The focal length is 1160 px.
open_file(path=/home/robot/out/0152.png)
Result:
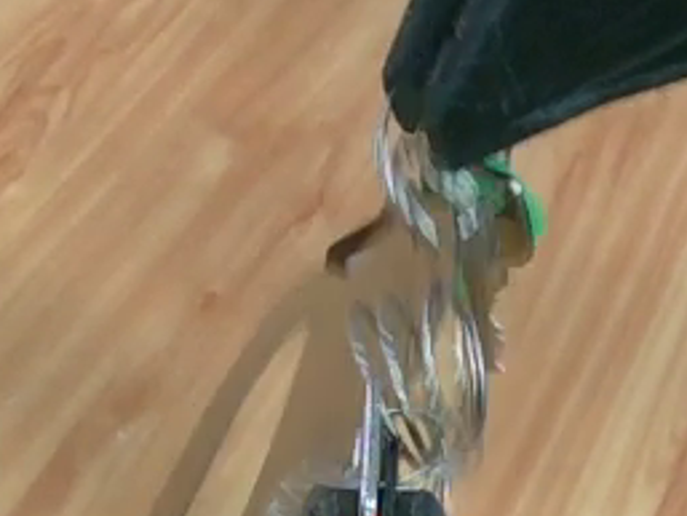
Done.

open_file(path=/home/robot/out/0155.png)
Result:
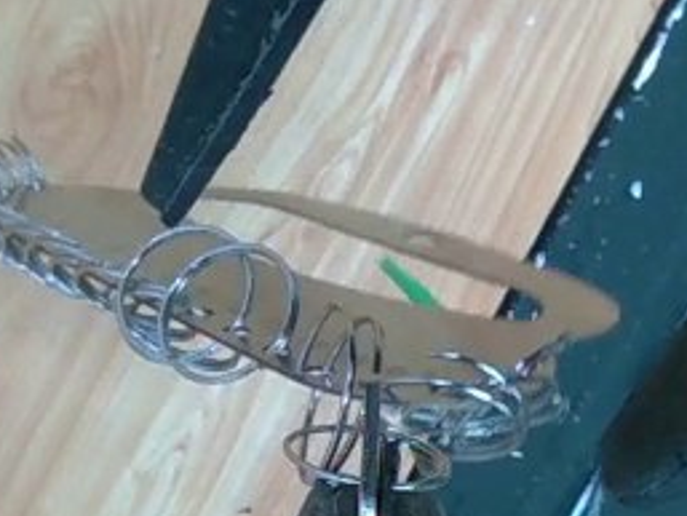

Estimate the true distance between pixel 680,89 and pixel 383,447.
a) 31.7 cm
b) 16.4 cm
a) 31.7 cm
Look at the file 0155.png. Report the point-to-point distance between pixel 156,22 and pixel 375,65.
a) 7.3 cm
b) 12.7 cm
a) 7.3 cm
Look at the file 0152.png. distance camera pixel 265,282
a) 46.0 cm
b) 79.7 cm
a) 46.0 cm
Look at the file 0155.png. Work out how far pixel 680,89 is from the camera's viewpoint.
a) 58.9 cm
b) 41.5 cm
b) 41.5 cm
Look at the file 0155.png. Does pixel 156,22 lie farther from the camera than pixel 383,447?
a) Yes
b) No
a) Yes
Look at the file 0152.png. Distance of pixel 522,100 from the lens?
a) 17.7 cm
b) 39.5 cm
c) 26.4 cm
a) 17.7 cm
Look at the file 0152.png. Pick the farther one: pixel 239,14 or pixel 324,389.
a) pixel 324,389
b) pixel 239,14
b) pixel 239,14
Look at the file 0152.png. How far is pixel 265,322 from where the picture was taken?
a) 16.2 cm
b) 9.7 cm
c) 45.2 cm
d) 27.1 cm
c) 45.2 cm
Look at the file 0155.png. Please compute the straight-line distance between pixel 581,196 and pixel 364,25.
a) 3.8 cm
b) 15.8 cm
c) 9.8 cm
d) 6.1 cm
c) 9.8 cm
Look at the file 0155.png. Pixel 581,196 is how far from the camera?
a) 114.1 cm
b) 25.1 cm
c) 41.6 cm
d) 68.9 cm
c) 41.6 cm
